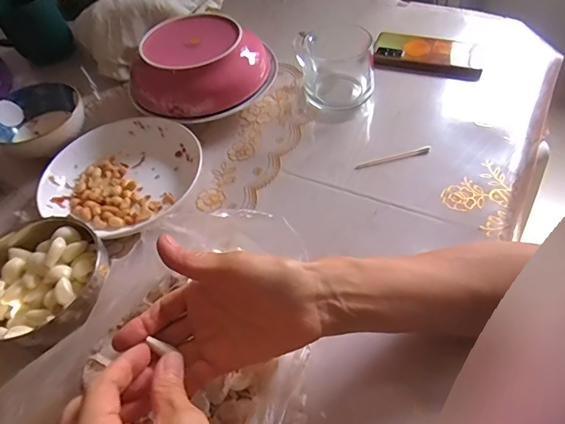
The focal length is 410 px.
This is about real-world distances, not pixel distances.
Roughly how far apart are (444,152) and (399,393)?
273 millimetres

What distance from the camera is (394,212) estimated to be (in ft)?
1.426

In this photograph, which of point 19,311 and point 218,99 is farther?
point 218,99

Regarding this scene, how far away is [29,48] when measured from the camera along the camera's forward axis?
2.335 feet

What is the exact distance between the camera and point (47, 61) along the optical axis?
0.732 m

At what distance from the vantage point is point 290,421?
0.323 m

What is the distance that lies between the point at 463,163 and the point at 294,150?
0.658 ft

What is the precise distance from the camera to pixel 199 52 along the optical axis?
21.53 inches

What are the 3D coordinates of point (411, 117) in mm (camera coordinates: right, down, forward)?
(170, -123, 523)

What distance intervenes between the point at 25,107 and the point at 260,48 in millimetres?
316

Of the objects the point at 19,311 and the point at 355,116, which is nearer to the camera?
the point at 19,311

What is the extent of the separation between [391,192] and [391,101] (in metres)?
0.163

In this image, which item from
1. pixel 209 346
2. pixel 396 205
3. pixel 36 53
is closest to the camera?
pixel 209 346

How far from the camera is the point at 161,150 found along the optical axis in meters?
0.537

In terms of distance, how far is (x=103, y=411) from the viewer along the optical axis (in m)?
0.216

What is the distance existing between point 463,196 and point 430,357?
18.0cm

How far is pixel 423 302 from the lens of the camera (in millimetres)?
297

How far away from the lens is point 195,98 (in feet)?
1.715

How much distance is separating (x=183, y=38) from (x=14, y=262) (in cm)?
32.7

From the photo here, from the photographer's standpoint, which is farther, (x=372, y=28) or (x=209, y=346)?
(x=372, y=28)

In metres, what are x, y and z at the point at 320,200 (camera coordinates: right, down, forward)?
(0.044, -0.013, 0.459)

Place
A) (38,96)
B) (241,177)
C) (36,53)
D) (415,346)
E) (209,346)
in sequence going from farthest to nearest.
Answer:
(36,53), (38,96), (241,177), (415,346), (209,346)

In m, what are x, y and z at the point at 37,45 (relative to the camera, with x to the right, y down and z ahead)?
(-0.392, -0.270, 0.713)
